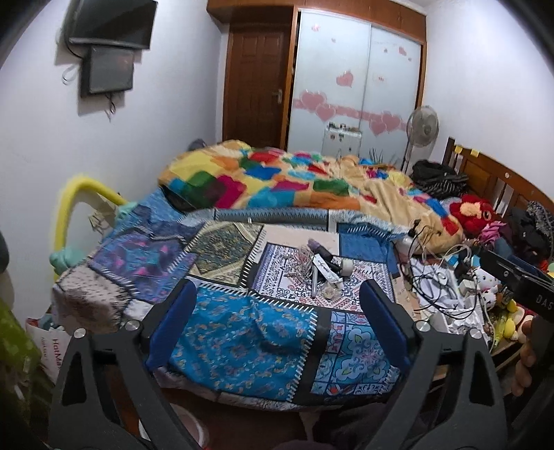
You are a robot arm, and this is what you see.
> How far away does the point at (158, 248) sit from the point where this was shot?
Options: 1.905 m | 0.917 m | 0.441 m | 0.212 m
0.441 m
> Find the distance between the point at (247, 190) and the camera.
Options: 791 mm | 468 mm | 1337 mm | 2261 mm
791 mm
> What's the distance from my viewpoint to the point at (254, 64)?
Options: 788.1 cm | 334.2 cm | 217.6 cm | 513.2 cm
217.6 cm
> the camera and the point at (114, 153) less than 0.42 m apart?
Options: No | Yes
No
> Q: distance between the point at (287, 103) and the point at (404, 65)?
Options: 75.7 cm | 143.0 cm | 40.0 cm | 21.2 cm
143.0 cm
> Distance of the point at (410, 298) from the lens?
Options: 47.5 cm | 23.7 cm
47.5 cm
